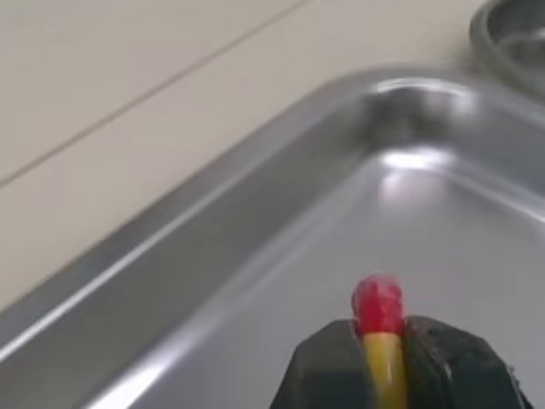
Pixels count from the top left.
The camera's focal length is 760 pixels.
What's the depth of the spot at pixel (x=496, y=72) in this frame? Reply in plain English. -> Depth: 0.272 metres.
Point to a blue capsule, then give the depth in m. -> I can't answer that: there isn't a blue capsule in the photo.
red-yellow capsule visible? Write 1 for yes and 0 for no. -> 1
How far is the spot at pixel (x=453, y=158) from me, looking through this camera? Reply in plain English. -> 0.263 metres, roughly.
